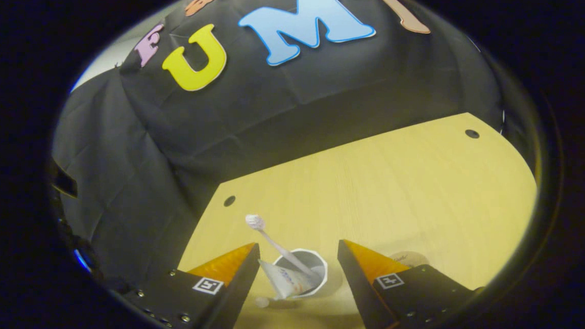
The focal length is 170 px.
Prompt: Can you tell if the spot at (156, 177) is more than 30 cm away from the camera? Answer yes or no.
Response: Yes.

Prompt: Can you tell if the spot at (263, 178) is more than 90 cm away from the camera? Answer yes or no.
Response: No.

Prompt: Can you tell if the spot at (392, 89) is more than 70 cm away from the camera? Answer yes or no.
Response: No.

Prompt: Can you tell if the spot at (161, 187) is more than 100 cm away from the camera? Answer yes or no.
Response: No.

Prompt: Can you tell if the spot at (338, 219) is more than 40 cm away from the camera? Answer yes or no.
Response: No.

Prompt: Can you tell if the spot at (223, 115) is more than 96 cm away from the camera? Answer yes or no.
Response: No.

